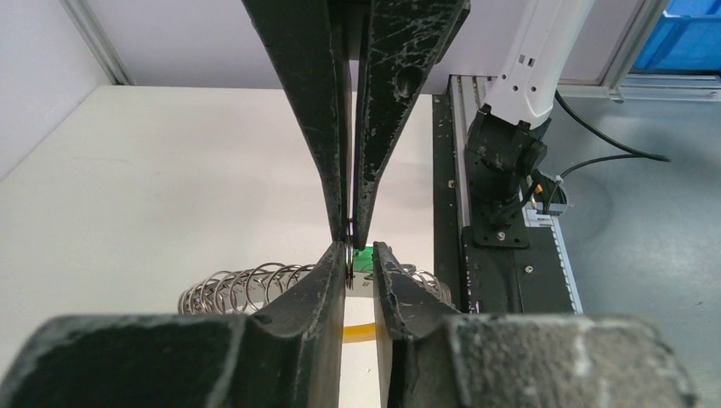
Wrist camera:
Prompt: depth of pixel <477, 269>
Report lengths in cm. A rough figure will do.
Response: Approximately 46cm.

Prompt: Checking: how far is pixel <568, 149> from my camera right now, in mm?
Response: Approximately 591mm.

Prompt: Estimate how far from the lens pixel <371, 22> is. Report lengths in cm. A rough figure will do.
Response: Approximately 9cm.

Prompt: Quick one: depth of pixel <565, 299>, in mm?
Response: Approximately 423mm.

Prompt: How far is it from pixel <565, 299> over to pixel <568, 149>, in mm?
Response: Approximately 280mm.

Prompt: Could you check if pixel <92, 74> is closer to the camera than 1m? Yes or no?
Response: Yes.

